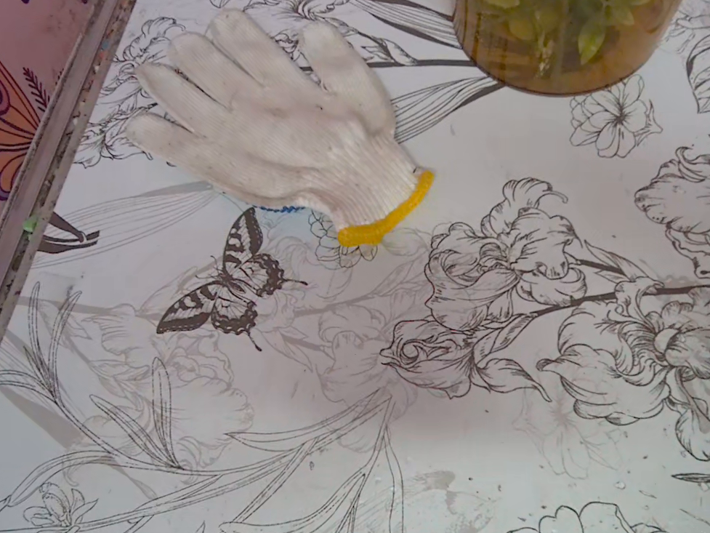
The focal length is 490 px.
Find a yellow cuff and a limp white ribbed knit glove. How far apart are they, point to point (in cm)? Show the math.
Yellow cuff: pixel (355, 235), depth: about 27.4 cm
Limp white ribbed knit glove: pixel (288, 142), depth: about 31.4 cm
Difference across the image: about 7.9 cm
Depth difference = 31.4 - 27.4 = 4.0 cm
Straight-line distance = sqrt(difference across the image^2 + depth difference^2) = sqrt(7.9^2 + 4.0^2) = 8.9 cm
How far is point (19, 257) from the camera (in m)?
0.342
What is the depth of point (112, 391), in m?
0.283
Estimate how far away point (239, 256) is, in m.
0.304
